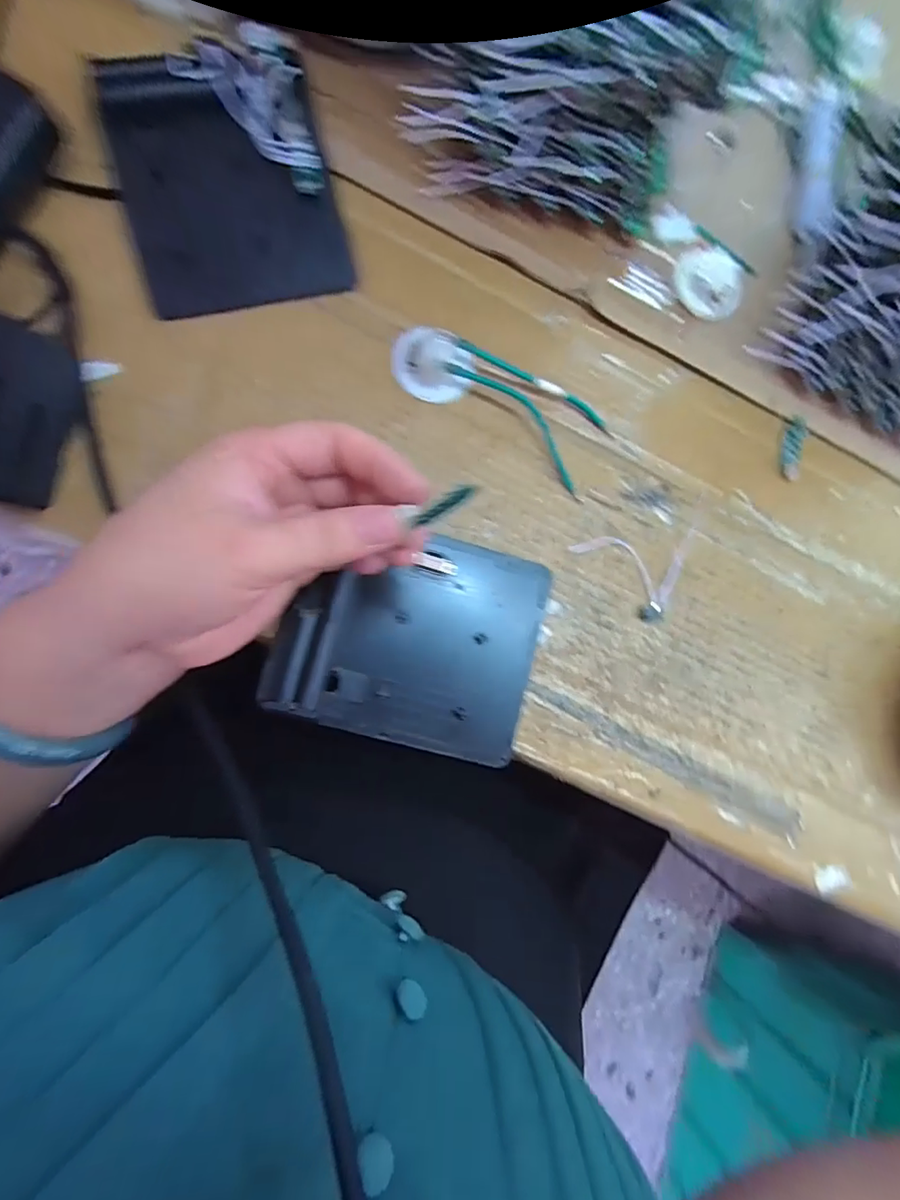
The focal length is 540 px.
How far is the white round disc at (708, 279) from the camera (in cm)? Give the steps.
Edges: (708, 245), (708, 322)
Actual size ≈ 4.6 cm
Apparent size = 322 - 245 = 77 px
Depth = focal length × actual size / apparent size = 540 × 4.6 / 77 = 32.3 cm
